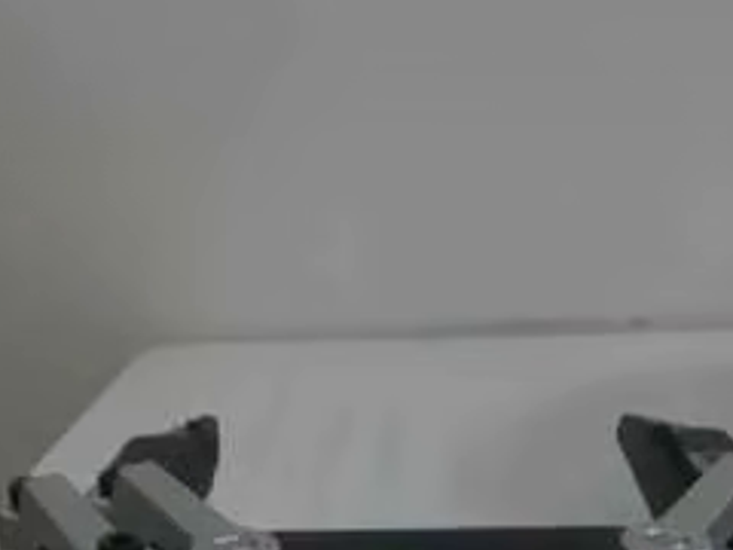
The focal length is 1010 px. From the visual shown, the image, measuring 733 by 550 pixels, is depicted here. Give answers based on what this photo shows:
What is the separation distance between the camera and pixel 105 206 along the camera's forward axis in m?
0.71

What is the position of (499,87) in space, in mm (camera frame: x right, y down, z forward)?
(89, -127, 666)

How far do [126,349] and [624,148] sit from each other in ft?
1.25

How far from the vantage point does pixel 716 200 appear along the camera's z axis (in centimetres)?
67.4

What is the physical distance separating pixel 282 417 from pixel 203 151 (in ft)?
0.71

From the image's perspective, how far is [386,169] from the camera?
68.7cm

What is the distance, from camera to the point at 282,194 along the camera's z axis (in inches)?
27.46

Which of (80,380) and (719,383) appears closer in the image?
(719,383)

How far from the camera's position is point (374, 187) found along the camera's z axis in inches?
27.20

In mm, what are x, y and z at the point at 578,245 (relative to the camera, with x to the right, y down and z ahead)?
(146, -21, 690)

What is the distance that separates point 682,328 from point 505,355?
5.46 inches

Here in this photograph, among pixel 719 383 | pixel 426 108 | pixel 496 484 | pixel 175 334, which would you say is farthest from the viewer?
pixel 175 334

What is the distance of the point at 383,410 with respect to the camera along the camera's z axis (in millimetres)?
573

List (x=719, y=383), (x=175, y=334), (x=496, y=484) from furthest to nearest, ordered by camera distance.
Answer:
(x=175, y=334)
(x=719, y=383)
(x=496, y=484)

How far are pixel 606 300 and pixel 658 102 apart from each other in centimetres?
14.0

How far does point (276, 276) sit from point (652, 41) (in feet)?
0.99

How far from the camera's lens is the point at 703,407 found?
1.820ft

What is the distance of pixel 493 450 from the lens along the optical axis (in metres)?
0.51

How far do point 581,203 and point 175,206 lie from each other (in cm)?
28.2

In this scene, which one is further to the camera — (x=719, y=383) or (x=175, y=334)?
(x=175, y=334)

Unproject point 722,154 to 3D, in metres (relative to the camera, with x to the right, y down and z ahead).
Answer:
(0.238, -0.081, 0.666)

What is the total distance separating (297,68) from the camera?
67.3 cm
